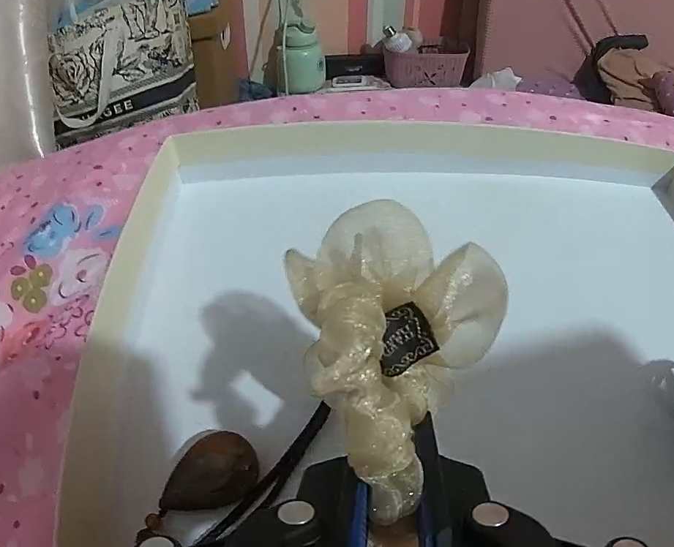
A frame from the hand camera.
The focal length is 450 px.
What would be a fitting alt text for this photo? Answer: A black gripper holds a shimmery fabric hair tie over a shallow white box on a bed-like patterned surface.
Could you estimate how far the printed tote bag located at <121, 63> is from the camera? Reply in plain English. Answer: Estimated at 53.9 cm.
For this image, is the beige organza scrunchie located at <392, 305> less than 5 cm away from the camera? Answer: No
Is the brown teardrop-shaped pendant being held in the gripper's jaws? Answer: No, it isn't.
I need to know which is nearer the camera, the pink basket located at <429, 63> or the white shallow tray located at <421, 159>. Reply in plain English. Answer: The white shallow tray, I think.
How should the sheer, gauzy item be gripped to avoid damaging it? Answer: Gently, without snagging or tearing the fabric.
